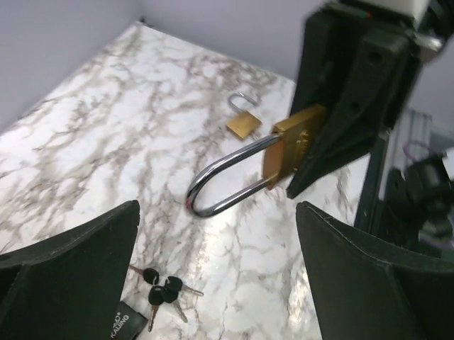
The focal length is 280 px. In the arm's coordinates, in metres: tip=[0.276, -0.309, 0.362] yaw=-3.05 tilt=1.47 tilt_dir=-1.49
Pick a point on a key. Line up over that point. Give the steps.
Key: pixel (174, 283)
Going straight down, the gripper lands at: (204, 306)
Offset right in the image ≈ -0.049 m
Offset up in the image ≈ 0.030 m
Image right, in the arm's axes = (cos(yaw), sin(yaw)) = (cos(-3.05), sin(-3.05)) = (-0.996, -0.091)
Image up, in the arm's axes = (-sin(yaw), cos(yaw)) = (0.091, -0.996)
Move = offset right × image right + offset up × image up = -0.049 × (-0.996, -0.091) + 0.030 × (0.091, -0.996) = (0.052, -0.025) m
New position = tip + move = (0.276, -0.309) + (0.052, -0.025) = (0.328, -0.334) m
Length of the move = √(0.052² + (-0.025)²) = 0.058 m
Already lined up (within 0.02 m)? 0.058 ≥ 0.02, so no
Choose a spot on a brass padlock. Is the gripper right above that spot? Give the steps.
Brass padlock: pixel (289, 141)
Going straight down, the gripper lands at: (204, 306)
Offset right in the image ≈ 0.046 m
Offset up in the image ≈ 0.049 m
Image right, in the arm's axes = (cos(yaw), sin(yaw)) = (cos(-3.05), sin(-3.05)) = (-0.996, -0.091)
Image up, in the arm's axes = (-sin(yaw), cos(yaw)) = (0.091, -0.996)
Move = offset right × image right + offset up × image up = 0.046 × (-0.996, -0.091) + 0.049 × (0.091, -0.996) = (-0.041, -0.053) m
New position = tip + move = (0.276, -0.309) + (-0.041, -0.053) = (0.235, -0.362) m
Length of the move = √((-0.041)² + (-0.053)²) = 0.067 m
Lined up (within 0.02 m)? 0.067 ≥ 0.02, so no
